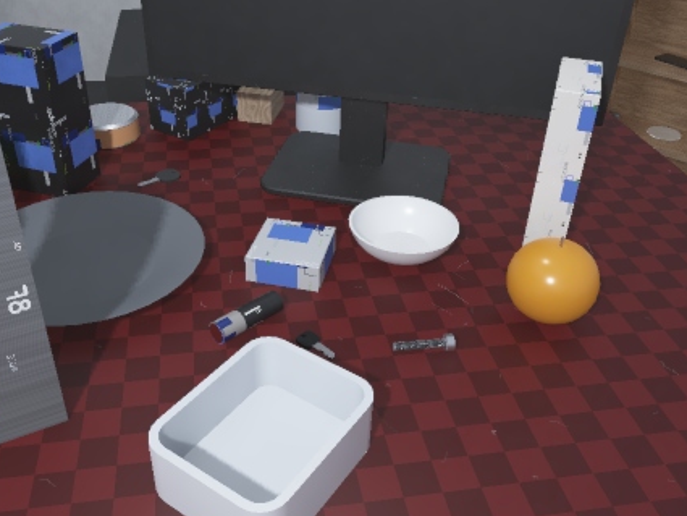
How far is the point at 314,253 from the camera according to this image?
0.702 meters

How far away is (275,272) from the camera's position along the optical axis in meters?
0.696

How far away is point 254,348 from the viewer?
0.558 meters

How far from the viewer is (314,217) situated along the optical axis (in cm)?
81.4

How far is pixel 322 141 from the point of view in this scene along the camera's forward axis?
3.134 ft

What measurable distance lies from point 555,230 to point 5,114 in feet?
1.979

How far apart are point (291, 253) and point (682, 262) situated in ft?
1.354

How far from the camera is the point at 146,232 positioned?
2.504 feet

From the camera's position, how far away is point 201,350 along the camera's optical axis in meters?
0.624

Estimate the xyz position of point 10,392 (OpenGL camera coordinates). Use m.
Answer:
(-0.240, -0.097, -0.510)

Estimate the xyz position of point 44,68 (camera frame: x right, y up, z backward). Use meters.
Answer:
(-0.313, 0.198, -0.735)

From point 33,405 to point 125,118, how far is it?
50.4cm

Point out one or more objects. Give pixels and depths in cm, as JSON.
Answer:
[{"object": "box", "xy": [564, 148], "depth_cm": 66.6}, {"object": "bolt", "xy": [443, 342], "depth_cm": 63.1}, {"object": "can", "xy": [113, 125], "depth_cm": 91.7}, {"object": "block", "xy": [259, 104], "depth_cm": 100.5}]

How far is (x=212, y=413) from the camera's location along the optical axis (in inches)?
21.20
